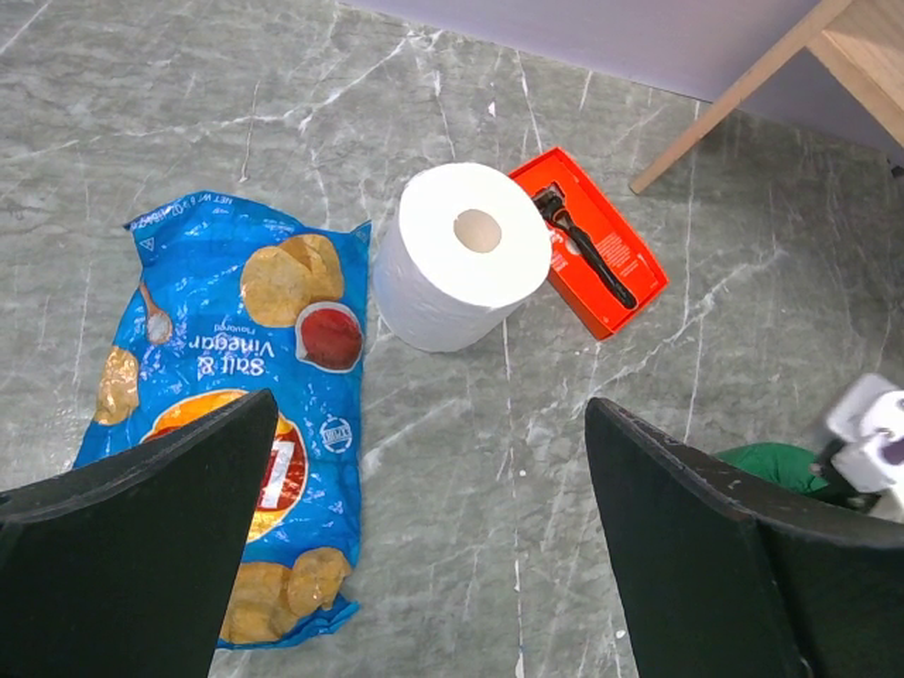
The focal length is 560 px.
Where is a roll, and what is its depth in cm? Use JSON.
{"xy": [466, 250], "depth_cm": 36.7}
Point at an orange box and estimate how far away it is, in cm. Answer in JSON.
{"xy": [626, 253], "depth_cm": 53.0}
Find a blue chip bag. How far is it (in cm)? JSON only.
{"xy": [249, 302], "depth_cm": 37.3}
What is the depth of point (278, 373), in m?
0.37
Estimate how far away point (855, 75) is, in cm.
39.2
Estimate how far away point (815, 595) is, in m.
0.06
